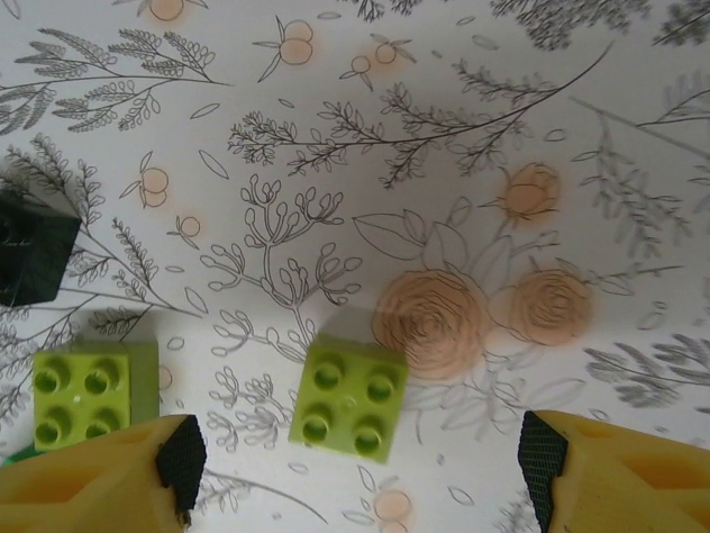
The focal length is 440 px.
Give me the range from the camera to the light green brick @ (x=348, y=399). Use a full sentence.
In camera coordinates, the light green brick @ (x=348, y=399) has a depth of 13.3 cm.

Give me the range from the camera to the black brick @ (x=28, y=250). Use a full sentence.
In camera coordinates, the black brick @ (x=28, y=250) has a depth of 13.6 cm.

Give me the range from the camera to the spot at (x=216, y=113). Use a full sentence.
In camera coordinates, the spot at (x=216, y=113) has a depth of 15.1 cm.

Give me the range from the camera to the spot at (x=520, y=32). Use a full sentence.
In camera coordinates, the spot at (x=520, y=32) has a depth of 14.4 cm.

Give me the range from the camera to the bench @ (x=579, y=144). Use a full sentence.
In camera coordinates, the bench @ (x=579, y=144) has a depth of 14.5 cm.

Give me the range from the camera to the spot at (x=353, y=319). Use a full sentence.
In camera coordinates, the spot at (x=353, y=319) has a depth of 15.2 cm.

